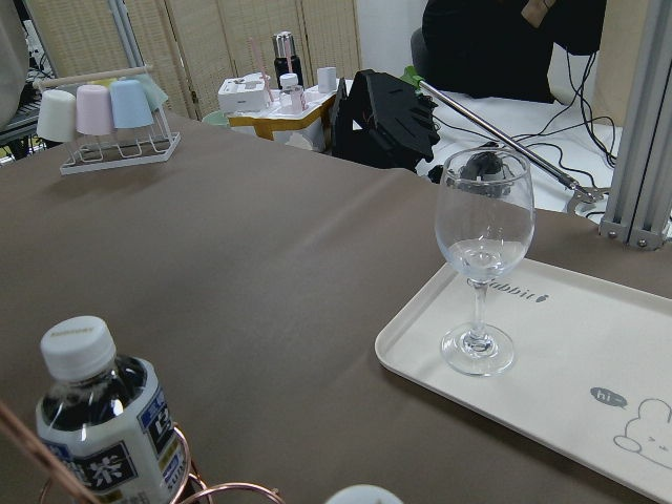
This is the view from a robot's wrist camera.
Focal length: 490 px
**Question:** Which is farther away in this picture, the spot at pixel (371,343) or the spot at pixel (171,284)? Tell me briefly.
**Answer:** The spot at pixel (171,284) is deeper.

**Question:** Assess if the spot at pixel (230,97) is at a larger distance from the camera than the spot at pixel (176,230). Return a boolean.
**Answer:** true

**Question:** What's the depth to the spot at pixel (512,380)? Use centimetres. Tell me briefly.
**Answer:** Its depth is about 43.8 centimeters.

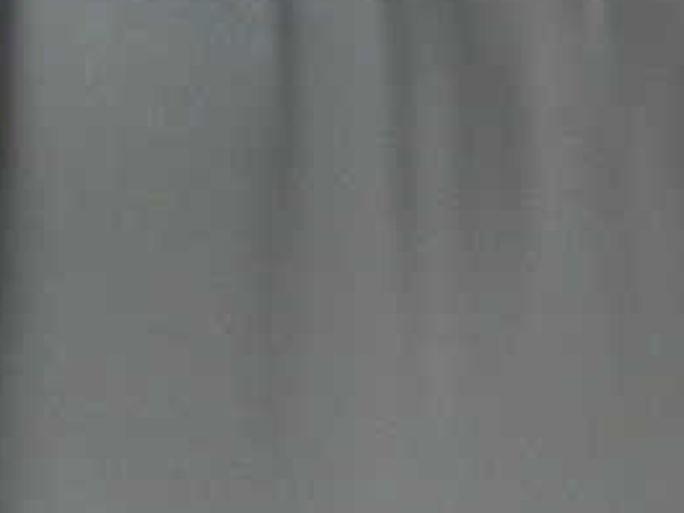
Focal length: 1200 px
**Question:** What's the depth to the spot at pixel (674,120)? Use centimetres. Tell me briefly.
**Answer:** Its depth is about 47.8 centimeters.

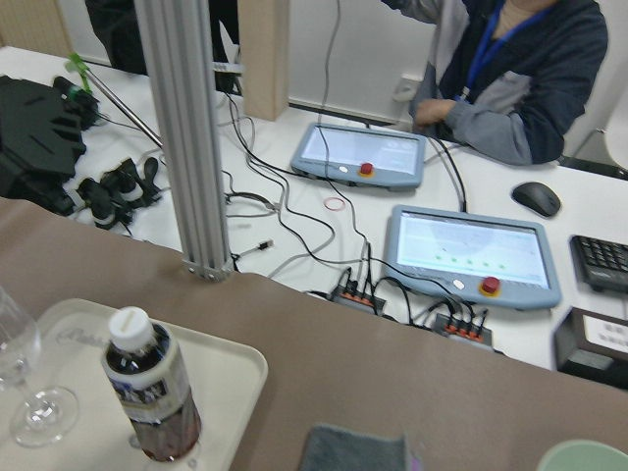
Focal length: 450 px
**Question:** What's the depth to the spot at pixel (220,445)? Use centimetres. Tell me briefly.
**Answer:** Its depth is about 49.2 centimeters.

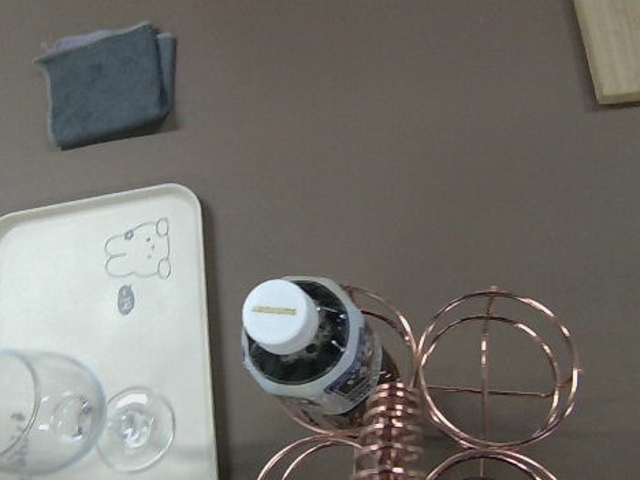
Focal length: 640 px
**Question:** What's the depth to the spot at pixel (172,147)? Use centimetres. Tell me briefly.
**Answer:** Its depth is about 60.4 centimeters.

